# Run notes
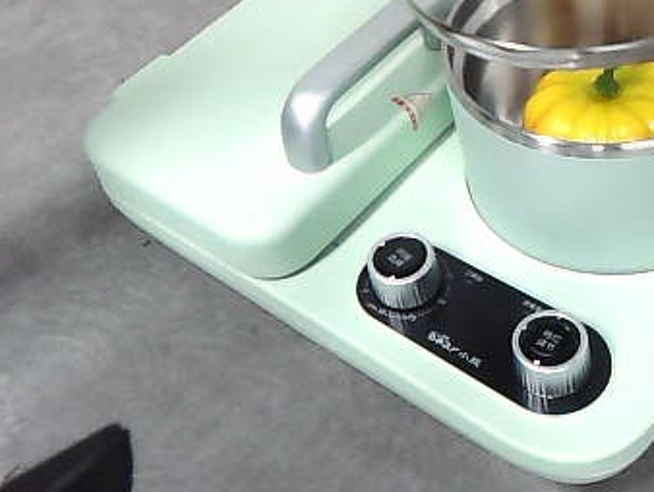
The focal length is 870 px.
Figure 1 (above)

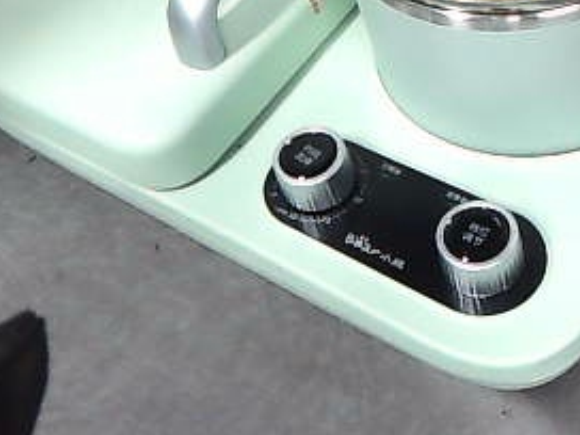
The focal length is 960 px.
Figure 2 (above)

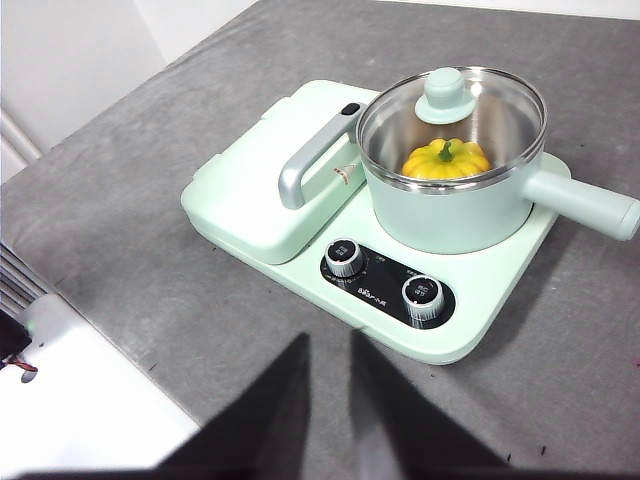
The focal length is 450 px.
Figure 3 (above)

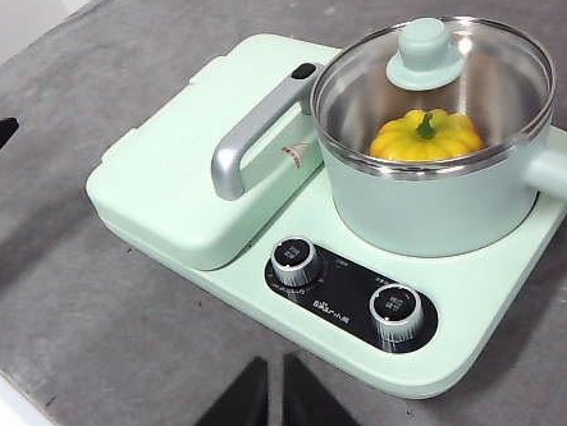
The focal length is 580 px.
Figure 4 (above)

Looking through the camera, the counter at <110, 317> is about 51 cm away.
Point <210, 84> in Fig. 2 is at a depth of 44 cm.
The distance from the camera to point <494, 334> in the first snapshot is 39 cm.
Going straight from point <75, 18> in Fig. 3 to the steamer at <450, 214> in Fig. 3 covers 141 cm.
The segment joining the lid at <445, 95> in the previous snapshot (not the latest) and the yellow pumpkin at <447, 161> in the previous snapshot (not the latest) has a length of 6 cm.
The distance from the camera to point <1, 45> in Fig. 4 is 150 cm.
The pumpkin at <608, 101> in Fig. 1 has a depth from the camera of 40 cm.
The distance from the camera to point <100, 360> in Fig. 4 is 48 cm.
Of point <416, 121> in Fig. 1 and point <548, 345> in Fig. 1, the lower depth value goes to point <548, 345> in Fig. 1.
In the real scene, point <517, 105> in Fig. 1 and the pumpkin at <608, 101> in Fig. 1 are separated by 5 cm, point to point.
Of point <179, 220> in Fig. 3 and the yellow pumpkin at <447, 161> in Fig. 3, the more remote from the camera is point <179, 220> in Fig. 3.
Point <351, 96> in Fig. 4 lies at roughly 43 cm from the camera.
